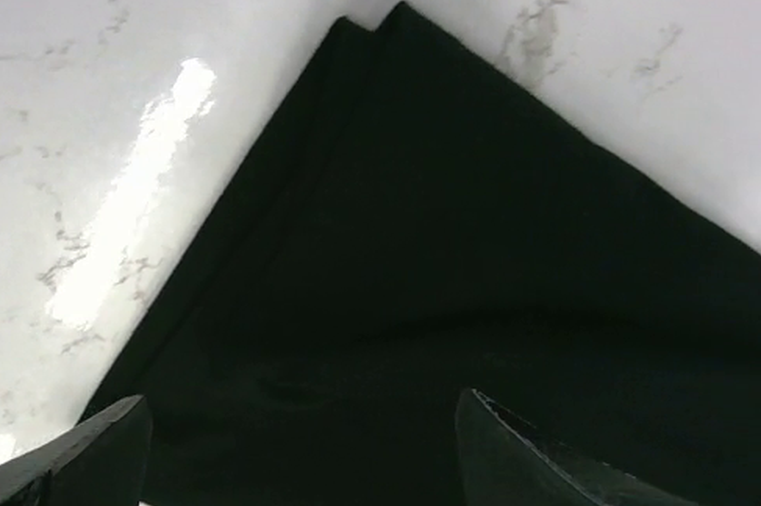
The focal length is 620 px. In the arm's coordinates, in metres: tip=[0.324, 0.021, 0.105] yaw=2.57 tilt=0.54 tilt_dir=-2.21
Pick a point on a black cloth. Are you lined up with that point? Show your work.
Black cloth: at (418, 239)
Spot straight below the gripper: (293, 303)
Error right in the image ≈ 0.046 m
Error up in the image ≈ 0.024 m
Image right, in the arm's axes = (cos(yaw), sin(yaw)) = (cos(2.57), sin(2.57)) = (-0.841, 0.541)
Image up, in the arm's axes = (-sin(yaw), cos(yaw)) = (-0.541, -0.841)
Move = error right × image right + error up × image up = 0.046 × (-0.841, 0.541) + 0.024 × (-0.541, -0.841) = (-0.052, 0.005) m
Target = tip + move = (0.324, 0.021) + (-0.052, 0.005) = (0.272, 0.026) m
Length of the move = √((-0.052)² + 0.005²) = 0.052 m
Lined up (within 0.02 m)? 0.052 ≥ 0.02, so no
